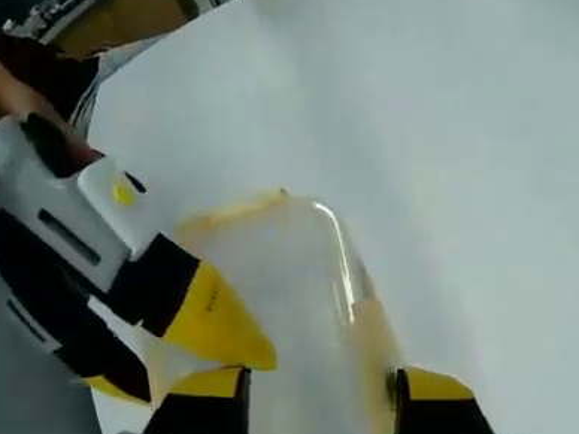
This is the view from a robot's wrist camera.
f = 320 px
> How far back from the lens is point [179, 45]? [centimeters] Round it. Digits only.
40
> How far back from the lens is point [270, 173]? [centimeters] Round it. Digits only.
25
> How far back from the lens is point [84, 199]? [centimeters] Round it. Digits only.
8
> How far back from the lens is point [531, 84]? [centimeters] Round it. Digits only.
21
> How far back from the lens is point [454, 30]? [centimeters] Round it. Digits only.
25
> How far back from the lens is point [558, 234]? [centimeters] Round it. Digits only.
16
